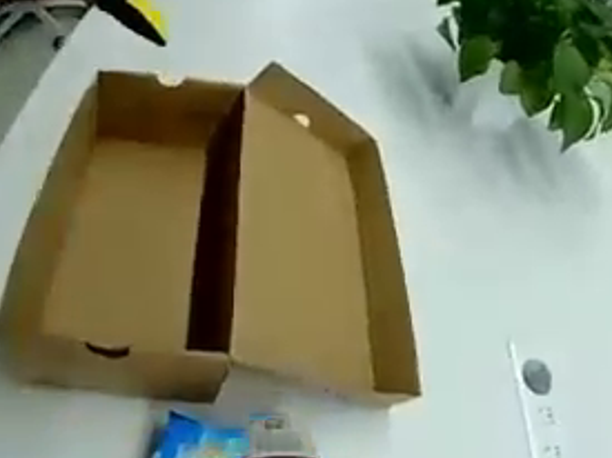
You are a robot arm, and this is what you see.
Comparing the surface at 116,81 with the surface at 297,339, the nearer to the camera is the surface at 297,339.
The surface at 532,270 has a depth from the camera of 21.2 in.
The distance from the camera to the surface at 150,450 is 11.8 in.
